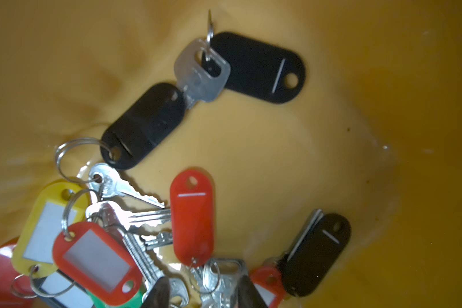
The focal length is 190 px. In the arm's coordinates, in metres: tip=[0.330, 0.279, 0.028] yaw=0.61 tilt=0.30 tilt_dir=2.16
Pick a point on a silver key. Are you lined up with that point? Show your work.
Silver key: pixel (220, 288)
Going straight down, the gripper lands at: (205, 266)
Error right in the picture ≈ 0.009 m
Error up in the picture ≈ -0.014 m
Picture right, in the arm's axes = (cos(yaw), sin(yaw)) = (cos(0.61), sin(0.61)) = (0.820, 0.573)
Picture up, in the arm's axes = (-sin(yaw), cos(yaw)) = (-0.573, 0.820)
Move = error right × picture right + error up × picture up = 0.009 × (0.820, 0.573) + (-0.014) × (-0.573, 0.820) = (0.015, -0.006) m
Target = tip + move = (0.330, 0.279) + (0.015, -0.006) = (0.345, 0.273) m
Length of the move = √(0.015² + (-0.006)²) = 0.016 m
Lined up (within 0.02 m)? 0.016 < 0.02, so yes
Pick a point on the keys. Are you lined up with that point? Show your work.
Keys: pixel (100, 256)
Going straight down, the gripper lands at: (205, 266)
Error right in the picture ≈ -0.051 m
Error up in the picture ≈ 0.011 m
Picture right, in the arm's axes = (cos(yaw), sin(yaw)) = (cos(0.61), sin(0.61)) = (0.820, 0.573)
Picture up, in the arm's axes = (-sin(yaw), cos(yaw)) = (-0.573, 0.820)
Move = error right × picture right + error up × picture up = -0.051 × (0.820, 0.573) + 0.011 × (-0.573, 0.820) = (-0.048, -0.020) m
Target = tip + move = (0.330, 0.279) + (-0.048, -0.020) = (0.282, 0.259) m
Length of the move = √((-0.048)² + (-0.020)²) = 0.052 m
Lined up (within 0.02 m)? 0.052 ≥ 0.02, so no
